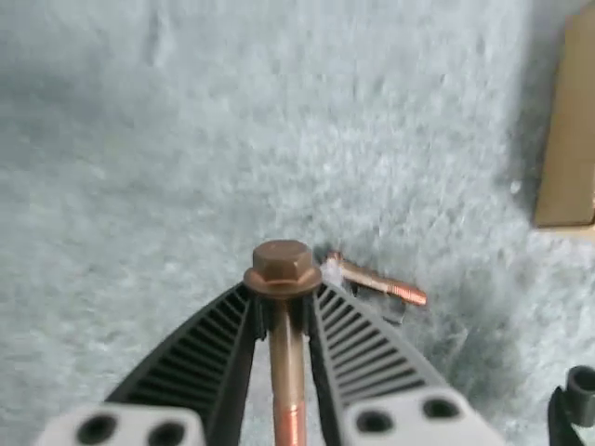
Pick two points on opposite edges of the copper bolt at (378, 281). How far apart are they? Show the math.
Actual size ≈ 6.0 cm
Opposite edges: (339, 264), (425, 303)
Apparent size = √((425 - 339)² + (303 - 264)²) = 94 px
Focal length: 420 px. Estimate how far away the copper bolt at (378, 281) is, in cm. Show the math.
Depth = focal length × actual size / apparent size = 420 × 6.0 / 94 = 26.8 cm
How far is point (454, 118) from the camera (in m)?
0.274
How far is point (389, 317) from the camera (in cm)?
26.6
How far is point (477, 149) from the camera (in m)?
0.275
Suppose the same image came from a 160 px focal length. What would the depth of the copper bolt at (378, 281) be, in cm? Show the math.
Depth = focal length × actual size / apparent size = 160 × 6.0 / 94 = 10.2 cm
